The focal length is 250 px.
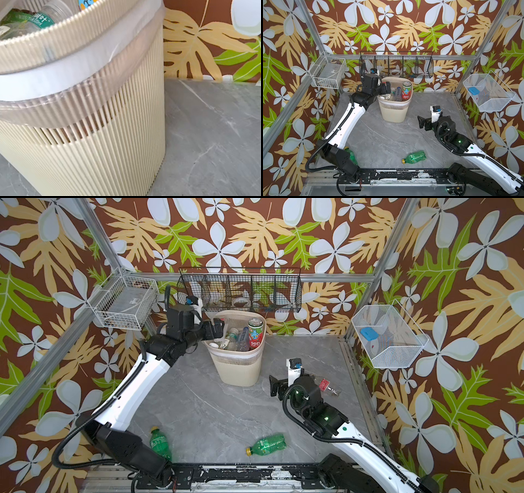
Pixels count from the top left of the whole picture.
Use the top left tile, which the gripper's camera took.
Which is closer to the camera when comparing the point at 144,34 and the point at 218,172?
the point at 144,34

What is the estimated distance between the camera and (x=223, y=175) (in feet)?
1.298

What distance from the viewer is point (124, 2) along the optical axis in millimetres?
205

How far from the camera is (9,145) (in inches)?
10.77

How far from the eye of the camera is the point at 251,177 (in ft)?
1.262

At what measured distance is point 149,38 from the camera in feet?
0.861

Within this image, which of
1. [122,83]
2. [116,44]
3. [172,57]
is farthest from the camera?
[172,57]

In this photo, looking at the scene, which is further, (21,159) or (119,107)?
(21,159)

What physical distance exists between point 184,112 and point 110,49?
343 mm

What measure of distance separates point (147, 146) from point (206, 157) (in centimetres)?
14.4

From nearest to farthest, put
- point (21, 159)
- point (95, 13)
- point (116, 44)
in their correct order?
1. point (95, 13)
2. point (116, 44)
3. point (21, 159)

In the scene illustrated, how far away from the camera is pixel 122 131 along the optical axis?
27.1 centimetres

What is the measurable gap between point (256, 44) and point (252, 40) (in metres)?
0.012

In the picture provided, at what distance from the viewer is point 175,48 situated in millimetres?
598

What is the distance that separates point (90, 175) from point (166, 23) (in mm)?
394

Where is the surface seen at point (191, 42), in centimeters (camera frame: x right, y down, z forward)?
(13.8, -11.2, 57.6)

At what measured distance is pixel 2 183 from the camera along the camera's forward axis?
0.469m

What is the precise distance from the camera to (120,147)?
0.910 ft

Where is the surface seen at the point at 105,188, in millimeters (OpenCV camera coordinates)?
(-29, 103, 298)

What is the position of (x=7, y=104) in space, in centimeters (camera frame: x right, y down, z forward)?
(-9.3, 0.6, 19.8)

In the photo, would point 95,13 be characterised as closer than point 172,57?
Yes

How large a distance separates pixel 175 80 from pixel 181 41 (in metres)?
0.082

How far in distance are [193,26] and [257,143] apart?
0.262m
